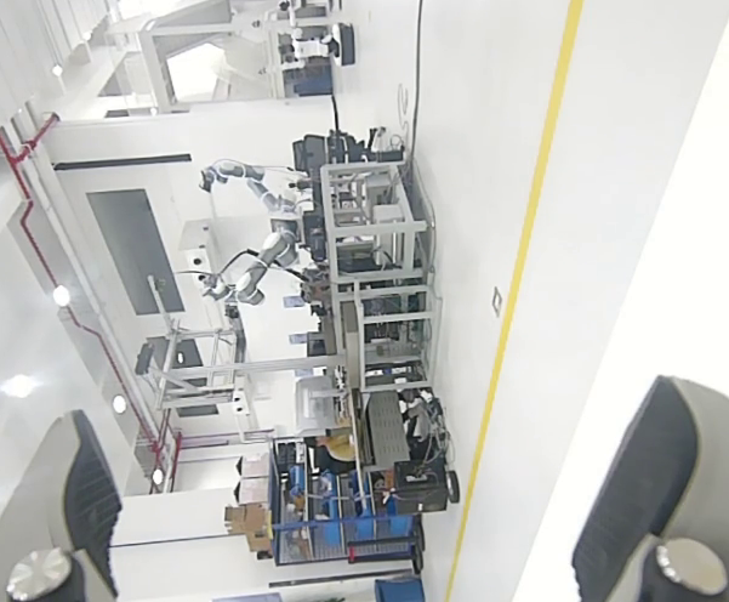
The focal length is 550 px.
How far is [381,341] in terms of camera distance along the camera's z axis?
15.295 feet

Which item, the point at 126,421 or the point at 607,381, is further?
the point at 126,421

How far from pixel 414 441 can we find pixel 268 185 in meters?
2.56

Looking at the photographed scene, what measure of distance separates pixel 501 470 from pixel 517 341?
0.80 meters

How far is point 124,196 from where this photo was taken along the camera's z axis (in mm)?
6541

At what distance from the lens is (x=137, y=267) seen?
6.75 meters

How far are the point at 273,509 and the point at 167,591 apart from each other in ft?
4.62

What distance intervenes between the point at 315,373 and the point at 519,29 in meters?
3.30

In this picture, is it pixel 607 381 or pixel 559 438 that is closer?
pixel 607 381

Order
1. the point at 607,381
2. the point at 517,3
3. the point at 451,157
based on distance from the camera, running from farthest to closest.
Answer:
the point at 451,157 > the point at 517,3 > the point at 607,381

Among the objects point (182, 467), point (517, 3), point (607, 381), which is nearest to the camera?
point (607, 381)

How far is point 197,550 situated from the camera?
5529 mm

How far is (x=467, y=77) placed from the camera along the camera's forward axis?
10.224 ft

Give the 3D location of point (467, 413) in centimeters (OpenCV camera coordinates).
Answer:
(67.0, 76.8, 349.3)

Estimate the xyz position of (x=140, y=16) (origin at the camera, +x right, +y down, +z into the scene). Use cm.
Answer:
(-249.0, -304.8, 641.9)

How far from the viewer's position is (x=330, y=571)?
5373 millimetres

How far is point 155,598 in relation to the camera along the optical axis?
16.982 ft

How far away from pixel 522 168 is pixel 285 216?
2.54 m

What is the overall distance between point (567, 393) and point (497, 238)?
0.96 metres

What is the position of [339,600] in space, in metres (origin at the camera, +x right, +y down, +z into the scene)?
(-0.282, 3.318, 5.505)

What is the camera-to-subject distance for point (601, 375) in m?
0.46

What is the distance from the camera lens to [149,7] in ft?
20.85

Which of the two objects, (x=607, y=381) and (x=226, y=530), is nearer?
(x=607, y=381)
